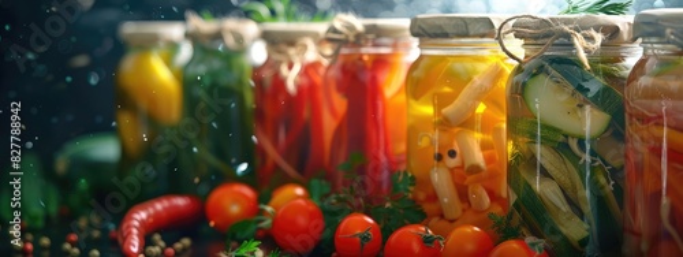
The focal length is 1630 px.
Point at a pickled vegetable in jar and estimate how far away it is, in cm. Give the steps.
Location: (459, 119)
Endpoints: (456, 15), (459, 223)
Span in the image = sqrt((459 - 456)^2 + (223 - 15)^2) = 208 px
Real span: about 14.8 cm
Depth = focal length * real span / span in the image = 1630 * 14.8 / 208 = 116.0 cm
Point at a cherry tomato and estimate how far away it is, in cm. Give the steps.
Location: (230, 205)
Endpoints: (206, 218), (256, 193)
Span in the image = sqrt((256 - 206)^2 + (218 - 193)^2) = 56 px
Real span: about 4.4 cm
Depth = focal length * real span / span in the image = 1630 * 4.4 / 56 = 128.1 cm
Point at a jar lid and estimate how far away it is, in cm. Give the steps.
Location: (574, 23)
Endpoints: (512, 29), (631, 28)
Span in the image = sqrt((631 - 512)^2 + (29 - 28)^2) = 119 px
Real span: about 7.7 cm
Depth = focal length * real span / span in the image = 1630 * 7.7 / 119 = 105.5 cm
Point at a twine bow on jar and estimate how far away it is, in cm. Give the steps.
Location: (552, 37)
Endpoints: (497, 32), (601, 43)
Span in the image = sqrt((601 - 497)^2 + (43 - 32)^2) = 105 px
Real span: about 6.7 cm
Depth = focal length * real span / span in the image = 1630 * 6.7 / 105 = 104.0 cm
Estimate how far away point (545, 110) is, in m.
1.08
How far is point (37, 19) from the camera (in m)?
1.51
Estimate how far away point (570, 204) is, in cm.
107.9
